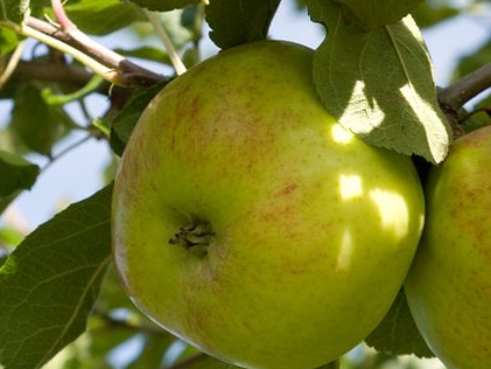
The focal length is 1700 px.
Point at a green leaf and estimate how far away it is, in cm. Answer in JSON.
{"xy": [50, 286], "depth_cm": 47.4}
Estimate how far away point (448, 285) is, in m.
0.428
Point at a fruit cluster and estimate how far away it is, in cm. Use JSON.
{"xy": [356, 229], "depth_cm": 40.6}
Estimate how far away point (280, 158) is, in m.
0.405
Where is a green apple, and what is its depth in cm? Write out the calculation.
Location: (261, 215)
Endpoints: (175, 79), (345, 350)
Apparent size = √((345 - 175)² + (350 - 79)²) = 320 px
Real size ≈ 7.7 cm
Distance = focal length · real size / apparent size = 1700 · 7.7 / 320 = 40.9 cm
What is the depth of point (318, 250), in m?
0.403
